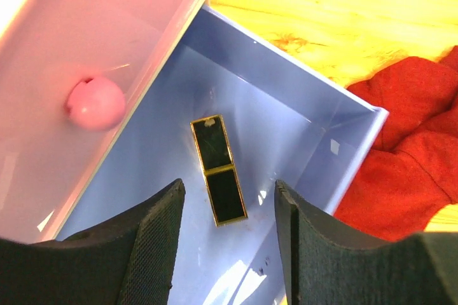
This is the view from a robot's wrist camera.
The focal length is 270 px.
Question: gap between jaw tips and the round pink knob at pixel column 96, row 100? Measure in cm. Format: JSON
Answer: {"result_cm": 8.1}

Question: hmm, the red garment at pixel column 437, row 164... left of my hand or right? Format: JSON
Answer: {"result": "right"}

